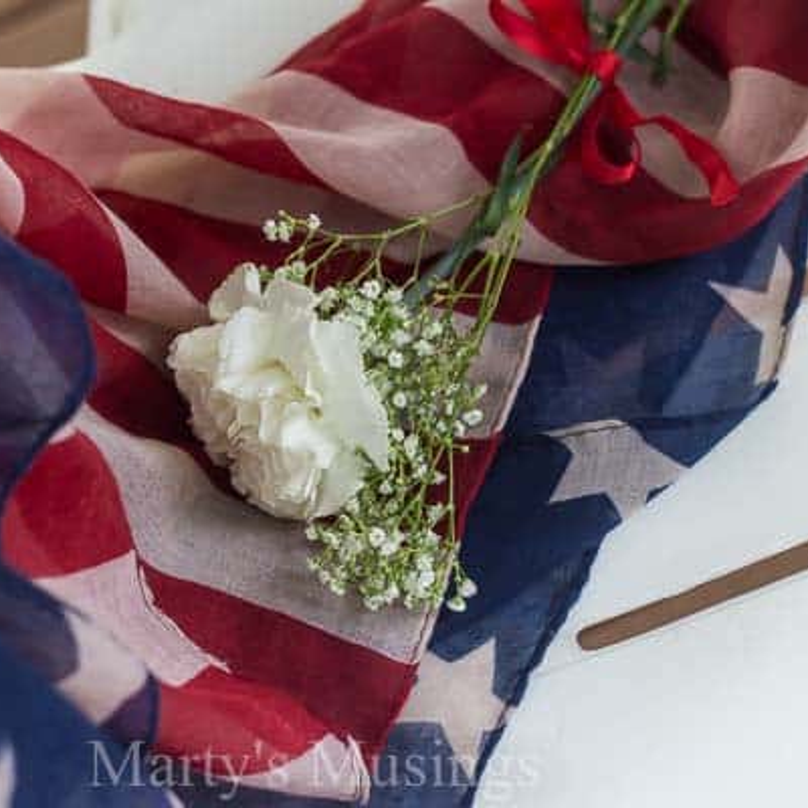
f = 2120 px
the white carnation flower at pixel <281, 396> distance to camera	62.5 centimetres
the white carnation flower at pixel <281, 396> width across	7.5 centimetres
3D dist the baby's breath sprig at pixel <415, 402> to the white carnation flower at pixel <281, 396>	5.3 centimetres
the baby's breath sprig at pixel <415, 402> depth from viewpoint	65.9 centimetres
